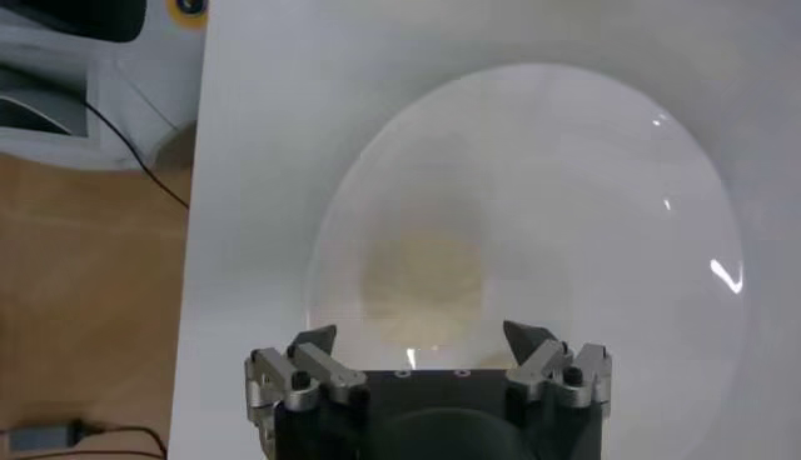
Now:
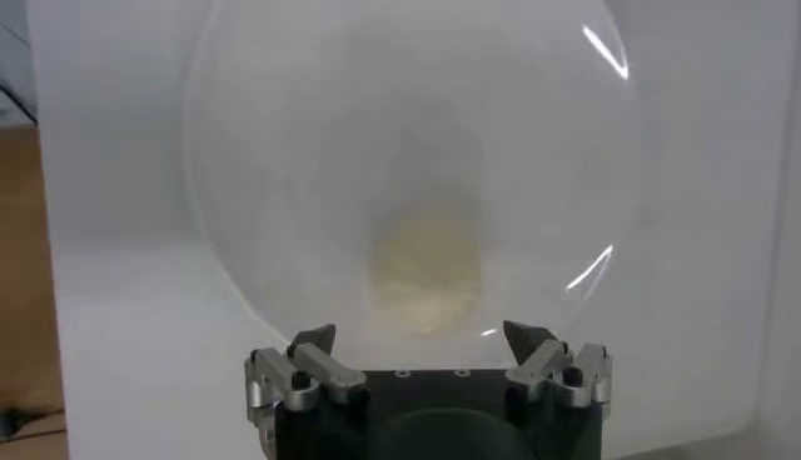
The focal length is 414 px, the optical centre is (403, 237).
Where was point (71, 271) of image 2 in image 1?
[191, 379]
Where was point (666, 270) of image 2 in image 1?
[759, 429]
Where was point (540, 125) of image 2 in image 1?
[635, 276]
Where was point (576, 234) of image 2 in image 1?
[663, 385]
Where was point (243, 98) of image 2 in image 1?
[362, 240]
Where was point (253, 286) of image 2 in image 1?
hidden
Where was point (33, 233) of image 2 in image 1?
[123, 262]
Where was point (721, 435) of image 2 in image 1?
out of view
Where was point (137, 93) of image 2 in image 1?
[270, 226]
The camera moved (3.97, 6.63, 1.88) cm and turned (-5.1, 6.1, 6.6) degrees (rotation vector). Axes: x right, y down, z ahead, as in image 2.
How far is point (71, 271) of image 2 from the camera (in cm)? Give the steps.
Same point in image 1: (191, 379)
Lens distortion: small
Corrected for the turn = (191, 379) rotated by (5.1, -6.1, -6.6) degrees = (156, 373)
Shift in y = 373 − 271 = 102 px
Pixels from centre = 373 − 237 = 136 px
Depth = (focal length × move down − pixels from centre × move ahead) ÷ shift = (414 × 6.63 − 136 × 1.88) ÷ 102 = (2744.82 − 255.68) ÷ 102 = 2489.14 ÷ 102 = 24.4 cm
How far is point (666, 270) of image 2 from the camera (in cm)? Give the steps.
Same point in image 1: (759, 429)
Lens distortion: small
Corrected for the turn = (759, 429) rotated by (5.1, -6.1, -6.6) degrees = (695, 338)
Shift in y = 338 − 270 = 68 px
Pixels from centre = 338 − 237 = 101 px
Depth = (focal length × move down − pixels from centre × move ahead) ÷ shift = (414 × 6.63 − 101 × 1.88) ÷ 68 = (2744.82 − 189.88) ÷ 68 = 2554.94 ÷ 68 = 37.6 cm
